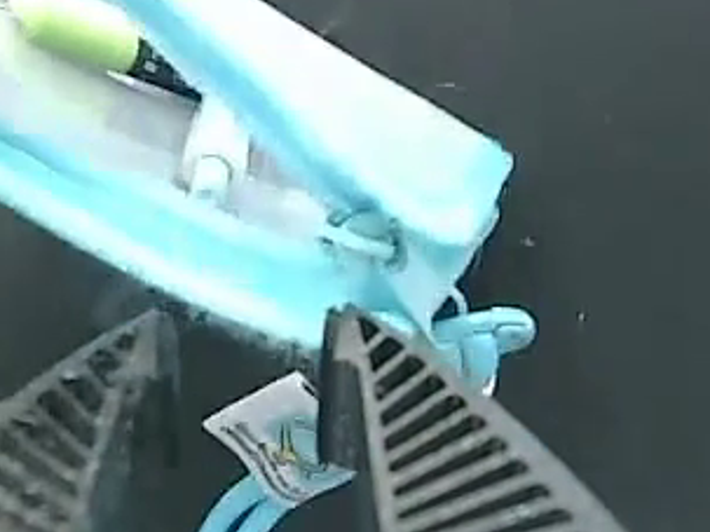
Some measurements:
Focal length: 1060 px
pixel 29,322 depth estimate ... 26.4 cm
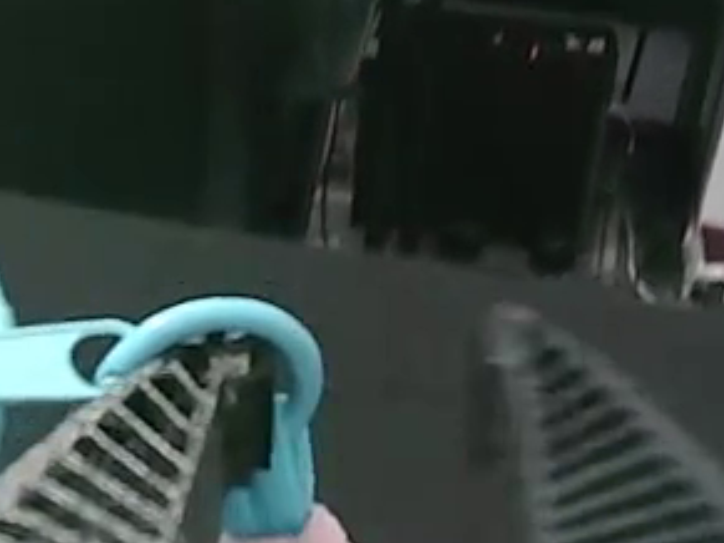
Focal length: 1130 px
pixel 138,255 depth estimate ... 42.7 cm
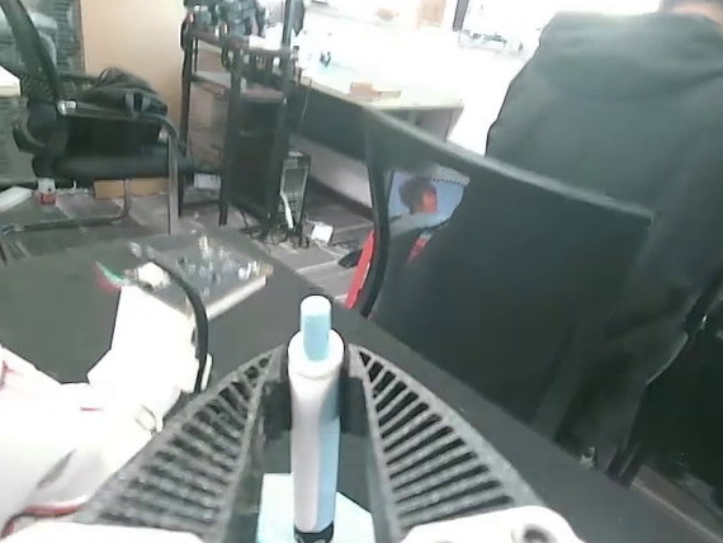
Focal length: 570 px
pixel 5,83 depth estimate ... 135.0 cm
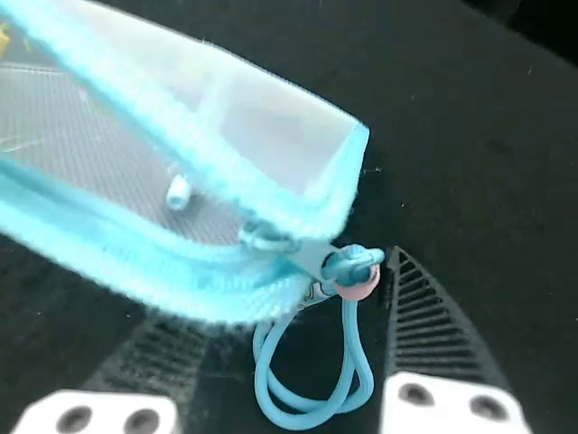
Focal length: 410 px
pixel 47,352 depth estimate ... 18.4 cm
